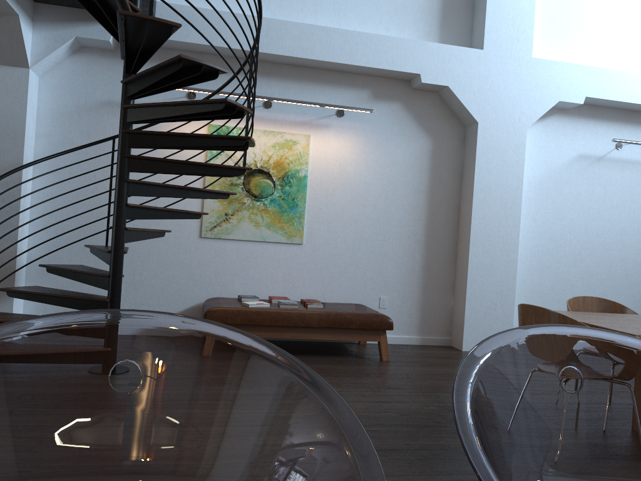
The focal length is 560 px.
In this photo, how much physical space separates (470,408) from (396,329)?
5.77m

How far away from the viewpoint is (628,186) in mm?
6908

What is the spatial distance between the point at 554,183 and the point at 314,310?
348 cm

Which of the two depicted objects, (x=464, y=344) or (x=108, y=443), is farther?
(x=464, y=344)

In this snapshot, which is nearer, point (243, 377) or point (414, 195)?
point (243, 377)

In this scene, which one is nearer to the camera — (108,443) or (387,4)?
(108,443)

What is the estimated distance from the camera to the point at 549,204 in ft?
22.0

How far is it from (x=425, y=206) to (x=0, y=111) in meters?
4.43

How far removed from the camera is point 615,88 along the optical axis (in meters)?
6.50

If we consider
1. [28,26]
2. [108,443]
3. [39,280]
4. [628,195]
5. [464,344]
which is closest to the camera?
[108,443]

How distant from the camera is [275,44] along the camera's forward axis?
5.70m

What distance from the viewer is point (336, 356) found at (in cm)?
540

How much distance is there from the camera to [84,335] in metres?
0.67

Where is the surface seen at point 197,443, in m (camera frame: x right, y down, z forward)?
(-0.15, 0.24, 0.66)

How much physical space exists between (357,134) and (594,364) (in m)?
5.53

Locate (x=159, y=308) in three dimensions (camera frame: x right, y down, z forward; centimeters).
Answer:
(-168, 71, 579)

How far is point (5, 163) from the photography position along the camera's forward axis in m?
5.20

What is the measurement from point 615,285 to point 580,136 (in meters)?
1.90

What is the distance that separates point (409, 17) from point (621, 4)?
2.80 meters

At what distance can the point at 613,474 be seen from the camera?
79 cm

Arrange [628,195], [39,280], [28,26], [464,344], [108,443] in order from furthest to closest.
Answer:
[628,195] → [464,344] → [39,280] → [28,26] → [108,443]

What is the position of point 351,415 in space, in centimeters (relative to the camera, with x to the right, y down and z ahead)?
(3, 19, 59)

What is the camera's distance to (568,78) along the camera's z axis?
6.38 meters
